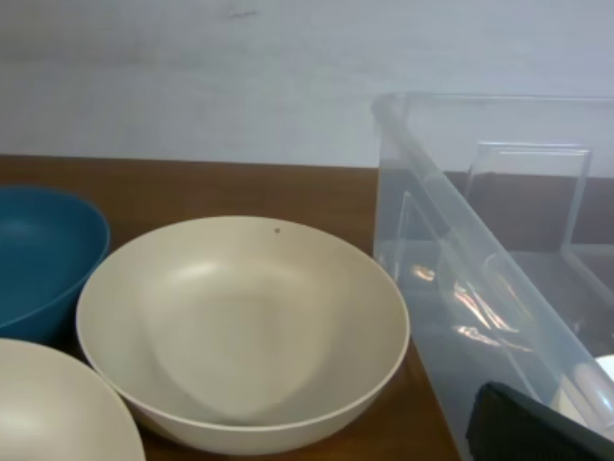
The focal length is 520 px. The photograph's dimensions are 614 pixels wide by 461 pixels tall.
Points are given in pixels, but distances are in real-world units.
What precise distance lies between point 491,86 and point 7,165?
0.567 metres

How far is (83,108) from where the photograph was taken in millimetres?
580

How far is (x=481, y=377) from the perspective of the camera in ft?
0.801

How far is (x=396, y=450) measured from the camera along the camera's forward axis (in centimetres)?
29.7

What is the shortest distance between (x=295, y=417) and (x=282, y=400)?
0.015 m

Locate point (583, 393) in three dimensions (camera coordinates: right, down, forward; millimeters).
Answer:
(79, 48, 162)

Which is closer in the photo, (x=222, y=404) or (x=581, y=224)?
(x=222, y=404)

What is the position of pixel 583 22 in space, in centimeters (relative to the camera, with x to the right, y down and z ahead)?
(28.4, -21.6, 57.9)

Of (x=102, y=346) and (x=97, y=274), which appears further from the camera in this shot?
(x=97, y=274)

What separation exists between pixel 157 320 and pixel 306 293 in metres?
0.113

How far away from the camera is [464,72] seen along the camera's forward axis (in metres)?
0.596

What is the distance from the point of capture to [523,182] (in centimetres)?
46.4

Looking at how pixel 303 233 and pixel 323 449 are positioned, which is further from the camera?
pixel 303 233

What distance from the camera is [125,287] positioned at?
1.122 ft

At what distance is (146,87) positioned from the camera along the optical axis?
22.64 inches

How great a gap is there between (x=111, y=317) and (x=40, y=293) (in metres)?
0.097

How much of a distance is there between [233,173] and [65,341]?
0.315m

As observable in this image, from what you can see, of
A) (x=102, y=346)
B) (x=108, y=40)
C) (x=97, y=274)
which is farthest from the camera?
(x=108, y=40)

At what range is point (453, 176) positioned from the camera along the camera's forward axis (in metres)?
0.456

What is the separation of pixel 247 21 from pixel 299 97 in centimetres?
10.2

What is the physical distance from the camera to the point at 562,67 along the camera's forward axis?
602 mm

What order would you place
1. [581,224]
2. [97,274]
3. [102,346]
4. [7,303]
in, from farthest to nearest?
[581,224], [7,303], [97,274], [102,346]

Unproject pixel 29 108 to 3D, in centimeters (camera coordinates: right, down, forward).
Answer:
(-33.2, -14.7, 57.4)
